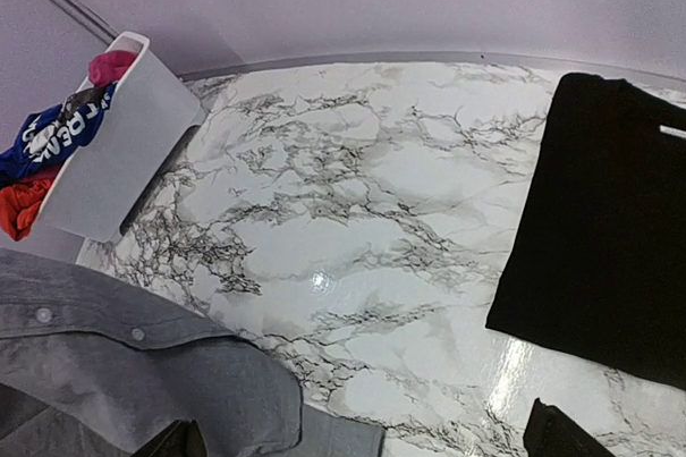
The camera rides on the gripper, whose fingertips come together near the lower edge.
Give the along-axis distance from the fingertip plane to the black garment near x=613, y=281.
Roughly 152 millimetres.
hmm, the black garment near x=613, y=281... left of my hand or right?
Right.
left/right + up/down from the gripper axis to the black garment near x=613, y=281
Right by 198 millimetres and down by 46 millimetres.
